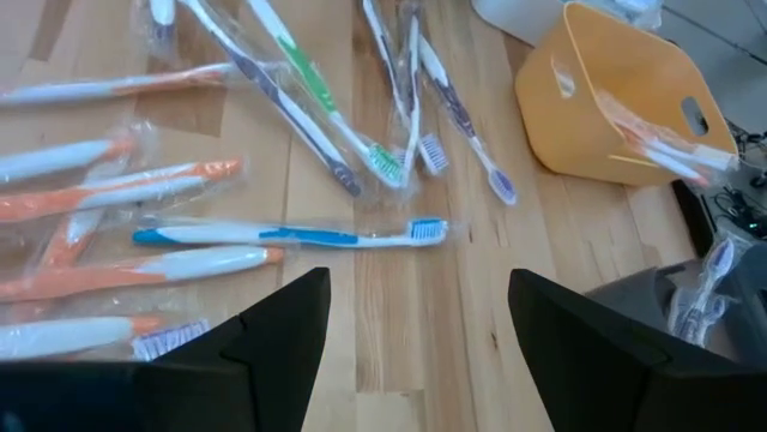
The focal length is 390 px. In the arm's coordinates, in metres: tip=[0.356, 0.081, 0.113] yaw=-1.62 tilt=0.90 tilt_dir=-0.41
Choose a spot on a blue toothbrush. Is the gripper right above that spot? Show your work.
Blue toothbrush: pixel (289, 234)
Spot straight below the gripper: (308, 345)
Offset right in the picture ≈ -0.019 m
Offset up in the picture ≈ 0.059 m
Picture right, in the arm's axes = (cos(yaw), sin(yaw)) = (cos(-1.62), sin(-1.62)) = (-0.049, -0.999)
Picture up, in the arm's axes = (-sin(yaw), cos(yaw)) = (0.999, -0.049)
Move = offset right * picture right + offset up * picture up = -0.019 * (-0.049, -0.999) + 0.059 * (0.999, -0.049) = (0.060, 0.016) m
Goal = tip + move = (0.356, 0.081) + (0.060, 0.016) = (0.416, 0.097) m
Length of the move = sqrt(0.060^2 + 0.016^2) = 0.062 m
Lined up (within 0.02 m)? 0.062 >= 0.02, so no
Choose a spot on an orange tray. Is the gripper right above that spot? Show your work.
Orange tray: pixel (623, 109)
Spot straight below the gripper: (308, 345)
Offset right in the picture ≈ 0.256 m
Offset up in the picture ≈ 0.213 m
Picture right, in the arm's axes = (cos(yaw), sin(yaw)) = (cos(-1.62), sin(-1.62)) = (-0.049, -0.999)
Picture up, in the arm's axes = (-sin(yaw), cos(yaw)) = (0.999, -0.049)
Move = offset right * picture right + offset up * picture up = 0.256 * (-0.049, -0.999) + 0.213 * (0.999, -0.049) = (0.200, -0.266) m
Goal = tip + move = (0.356, 0.081) + (0.200, -0.266) = (0.556, -0.185) m
Length of the move = sqrt(0.200^2 + (-0.266)^2) = 0.333 m
Lined up (within 0.02 m)? 0.333 >= 0.02, so no
